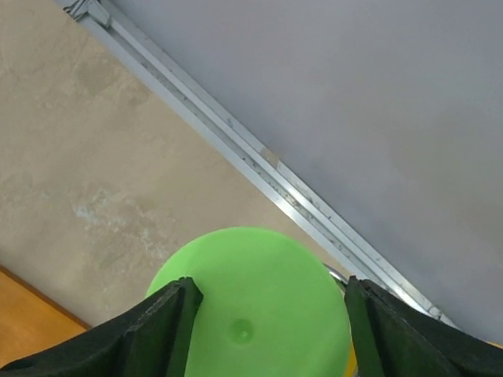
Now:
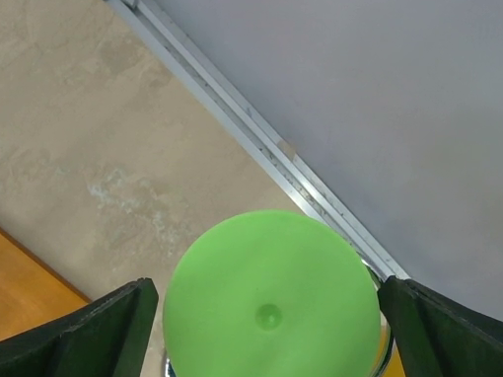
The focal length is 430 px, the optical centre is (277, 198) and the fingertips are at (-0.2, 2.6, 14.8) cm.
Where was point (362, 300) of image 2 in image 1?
[329, 306]
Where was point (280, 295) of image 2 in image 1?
[252, 309]
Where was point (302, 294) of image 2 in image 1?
[272, 306]
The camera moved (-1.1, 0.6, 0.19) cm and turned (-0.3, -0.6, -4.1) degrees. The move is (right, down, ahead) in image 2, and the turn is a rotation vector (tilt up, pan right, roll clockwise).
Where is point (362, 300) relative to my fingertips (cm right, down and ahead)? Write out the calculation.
In image 1: (329, 306)
Lens distortion: small
With the camera's turn undone = (329, 306) rotated by (0.3, 0.6, 4.1) degrees = (326, 307)
Shift in x = 326 - 362 = -36 px
Pixels from centre = 326 - 277 = 49 px
Depth = (focal length * move right - pixels from centre * move ahead) / shift = (430 * (-1.1) - 49 * 0.19) / (-36) = (-473 - 9.31) / (-36) = -482.31 / (-36) = 13.4 cm
Right of the camera = (x - centre x) * depth / focal length = (362 - 277) * 13.4 / 430 = 2.6 cm
Down from the camera = (y - centre y) * depth / focal length = (300 - 198) * 13.4 / 430 = 3.2 cm
From the fingertips = (right, down, depth) - fingertips = (2.6, 3.2, 13.4) - (-0.2, 2.6, 14.8) = (2.8, 0.6, -1.4) cm
Between the fingers? maybe
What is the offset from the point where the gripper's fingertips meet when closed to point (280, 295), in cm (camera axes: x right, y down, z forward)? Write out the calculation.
In image 1: (252, 309)
Lens distortion: small
With the camera's turn undone = (252, 309) rotated by (0.3, 0.6, 4.1) degrees = (249, 305)
Shift in x = 249 - 280 = -31 px
Pixels from centre = 249 - 277 = -28 px
Depth = (focal length * move right - pixels from centre * move ahead) / shift = (430 * (-1.1) - (-28) * 0.19) / (-31) = (-473 - (-5.32)) / (-31) = -467.68 / (-31) = 15.1 cm
Right of the camera = (x - centre x) * depth / focal length = (280 - 277) * 15.1 / 430 = 0.1 cm
Down from the camera = (y - centre y) * depth / focal length = (295 - 198) * 15.1 / 430 = 3.4 cm
From the fingertips = (right, down, depth) - fingertips = (0.1, 3.4, 15.1) - (-0.2, 2.6, 14.8) = (0.3, 0.8, 0.3) cm
Between the fingers? yes
